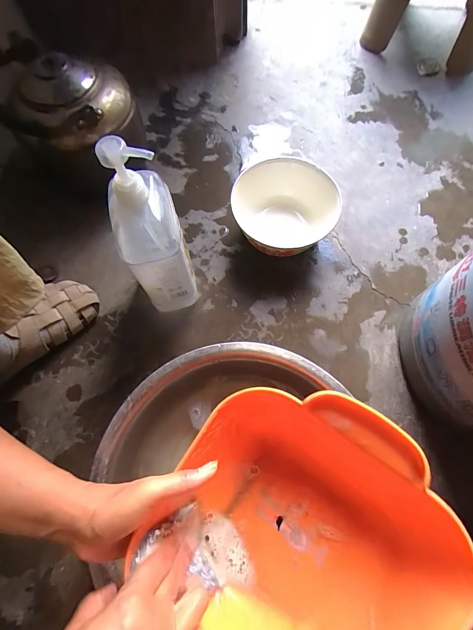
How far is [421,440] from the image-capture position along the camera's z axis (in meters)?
0.470

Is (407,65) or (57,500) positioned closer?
(57,500)

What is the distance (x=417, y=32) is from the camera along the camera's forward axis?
0.731 m

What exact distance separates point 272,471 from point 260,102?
73.5 centimetres

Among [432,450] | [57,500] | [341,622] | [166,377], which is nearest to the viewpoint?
[57,500]

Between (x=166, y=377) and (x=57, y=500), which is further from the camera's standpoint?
(x=166, y=377)

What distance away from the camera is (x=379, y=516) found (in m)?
0.288

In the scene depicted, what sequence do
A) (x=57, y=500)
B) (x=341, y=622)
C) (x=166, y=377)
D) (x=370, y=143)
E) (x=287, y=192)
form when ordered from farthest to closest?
(x=370, y=143) → (x=287, y=192) → (x=166, y=377) → (x=341, y=622) → (x=57, y=500)

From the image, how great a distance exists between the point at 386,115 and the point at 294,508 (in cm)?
78.5

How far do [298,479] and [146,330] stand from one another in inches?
13.27

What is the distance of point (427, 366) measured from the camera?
1.422ft

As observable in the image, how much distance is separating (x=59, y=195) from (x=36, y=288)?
1.105 feet

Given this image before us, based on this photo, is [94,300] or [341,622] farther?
[94,300]

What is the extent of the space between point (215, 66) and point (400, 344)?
75.5 centimetres

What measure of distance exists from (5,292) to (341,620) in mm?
464

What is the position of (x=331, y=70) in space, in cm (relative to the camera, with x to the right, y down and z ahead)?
(22.3, -57.3, 73.4)

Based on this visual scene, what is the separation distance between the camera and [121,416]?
0.380m

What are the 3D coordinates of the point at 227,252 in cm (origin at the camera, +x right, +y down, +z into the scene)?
(-1.6, -11.6, 58.3)

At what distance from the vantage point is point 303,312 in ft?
1.774

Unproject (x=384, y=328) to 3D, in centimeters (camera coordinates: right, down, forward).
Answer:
(25.1, 2.2, 52.9)

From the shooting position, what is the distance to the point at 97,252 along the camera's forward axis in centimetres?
57.5

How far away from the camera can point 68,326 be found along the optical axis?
502 mm

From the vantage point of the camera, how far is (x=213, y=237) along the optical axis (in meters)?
0.590
